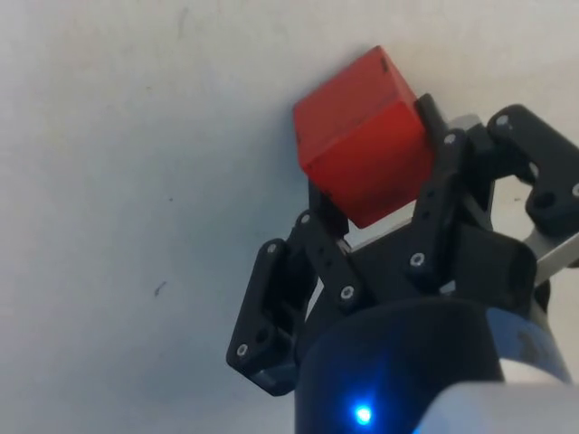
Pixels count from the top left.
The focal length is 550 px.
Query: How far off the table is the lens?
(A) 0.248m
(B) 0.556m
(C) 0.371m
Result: A
